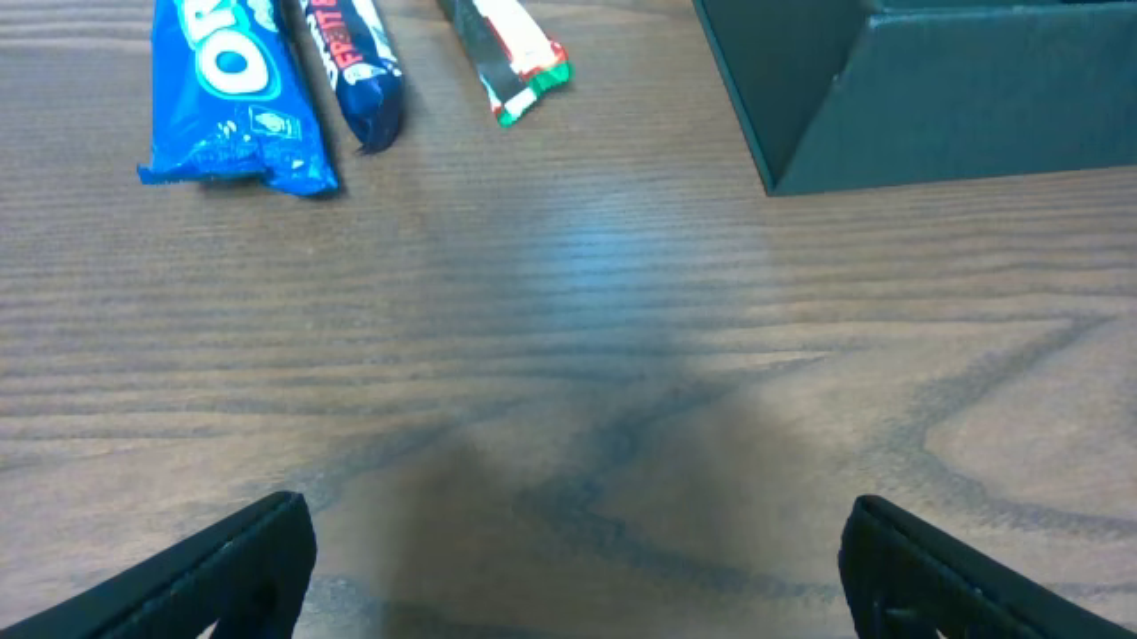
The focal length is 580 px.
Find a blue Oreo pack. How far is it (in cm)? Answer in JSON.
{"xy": [233, 89], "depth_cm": 19.8}
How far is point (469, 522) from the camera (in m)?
0.169
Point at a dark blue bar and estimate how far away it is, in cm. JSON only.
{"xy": [357, 73], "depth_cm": 21.0}
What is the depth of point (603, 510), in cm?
17.2
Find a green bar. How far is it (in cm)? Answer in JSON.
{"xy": [517, 55], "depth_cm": 23.1}
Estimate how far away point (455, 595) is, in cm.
16.0
